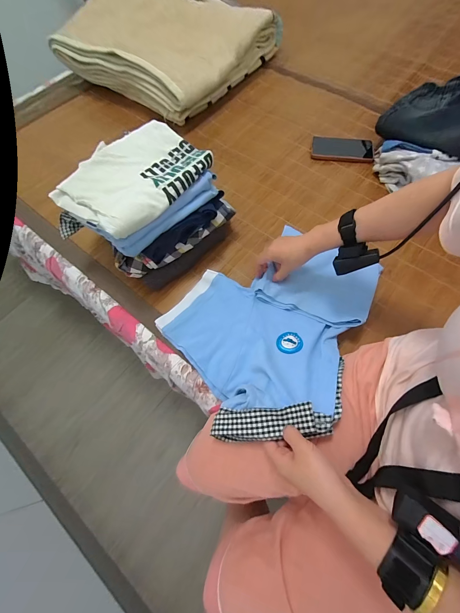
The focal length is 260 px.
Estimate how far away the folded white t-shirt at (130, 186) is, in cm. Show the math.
Endpoints: (81, 222), (177, 133)
Actual size: about 23.7 cm
Apparent size = sqrt((177 - 81)^2 + (222 - 133)^2) = 131 px
Distance = focal length * actual size / apparent size = 260 * 23.7 / 131 = 47.0 cm
